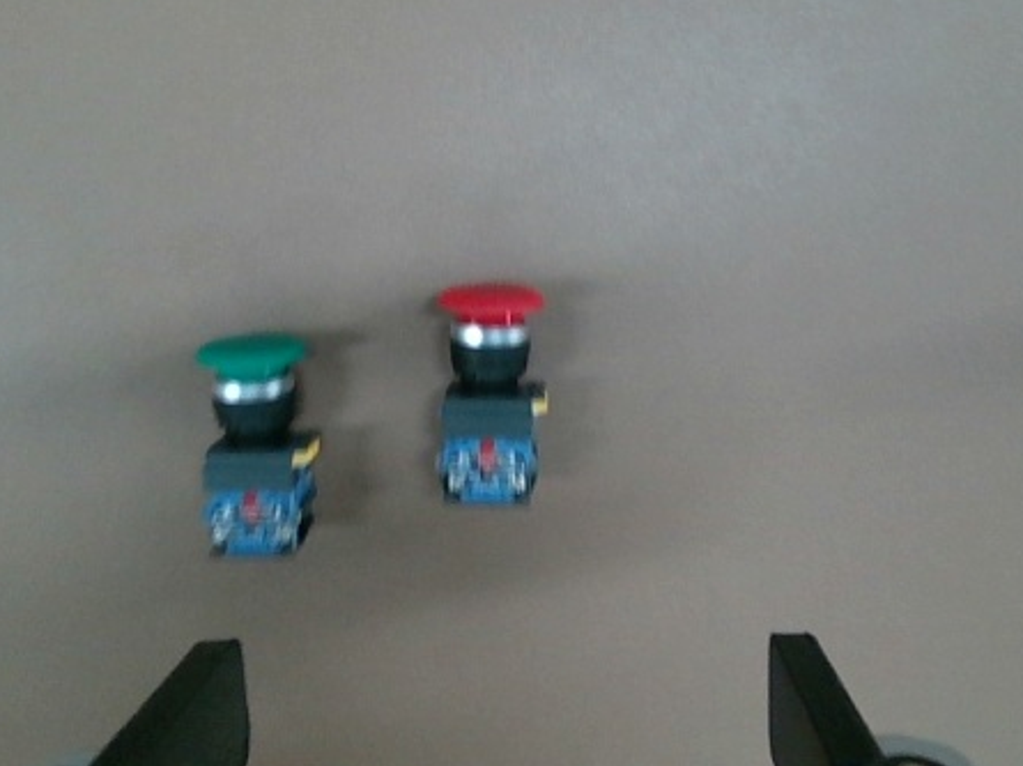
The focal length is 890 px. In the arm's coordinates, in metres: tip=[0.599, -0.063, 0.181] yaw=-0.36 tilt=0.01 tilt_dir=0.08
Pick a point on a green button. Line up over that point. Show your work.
Green button: at (256, 438)
Going straight down, the gripper lands at: (526, 442)
Gap right in the picture ≈ -0.100 m
Gap up in the picture ≈ 0.002 m
Picture right, in the arm's axes = (cos(yaw), sin(yaw)) = (cos(-0.36), sin(-0.36)) = (0.936, -0.352)
Picture up, in the arm's axes = (-sin(yaw), cos(yaw)) = (0.352, 0.936)
Move = gap right · picture right + gap up · picture up = -0.100 · (0.936, -0.352) + 0.002 · (0.352, 0.936) = (-0.093, 0.037) m
Goal = tip + move = (0.599, -0.063) + (-0.093, 0.037) = (0.506, -0.026) m
Length of the move = √((-0.093)² + 0.037²) = 0.100 m
Lined up to begin with (within 0.02 m)? 0.100 ≥ 0.02, so no
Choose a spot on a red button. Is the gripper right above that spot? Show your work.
Red button: at (486, 392)
Going straight down, the gripper lands at: (526, 442)
Gap right in the picture ≈ -0.015 m
Gap up in the picture ≈ 0.018 m
Picture right, in the arm's axes = (cos(yaw), sin(yaw)) = (cos(-0.36), sin(-0.36)) = (0.936, -0.352)
Picture up, in the arm's axes = (-sin(yaw), cos(yaw)) = (0.352, 0.936)
Move = gap right · picture right + gap up · picture up = -0.015 · (0.936, -0.352) + 0.018 · (0.352, 0.936) = (-0.008, 0.022) m
Goal = tip + move = (0.599, -0.063) + (-0.008, 0.022) = (0.591, -0.041) m
Length of the move = √((-0.008)² + 0.022²) = 0.023 m
Lined up (within 0.02 m)? 0.023 ≥ 0.02, so no
